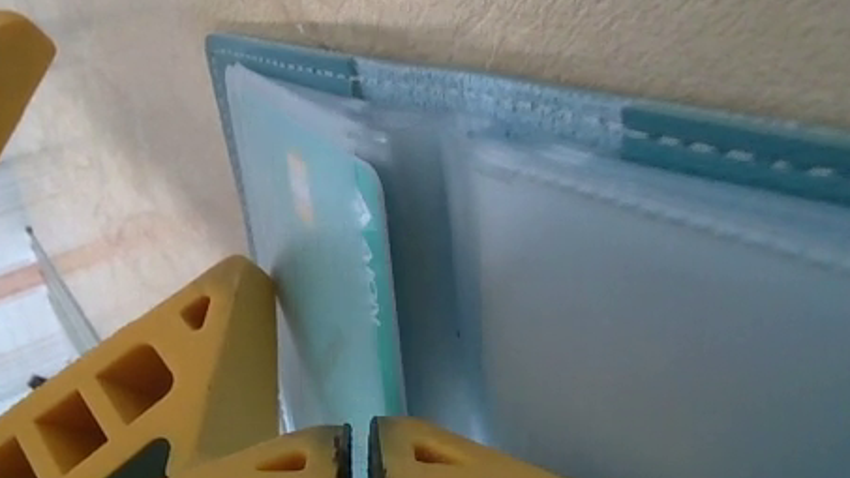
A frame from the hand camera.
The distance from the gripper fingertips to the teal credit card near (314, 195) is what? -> Roughly 1.4 in.
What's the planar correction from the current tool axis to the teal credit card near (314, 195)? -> Left: 0.3 in, then up: 0.9 in.
